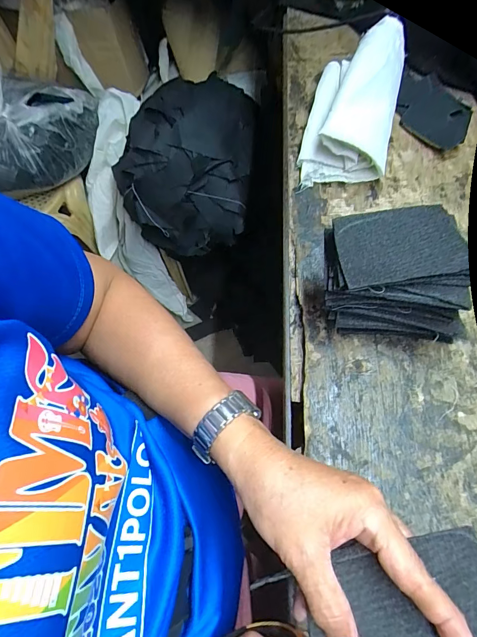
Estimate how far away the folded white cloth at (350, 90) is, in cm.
43.0
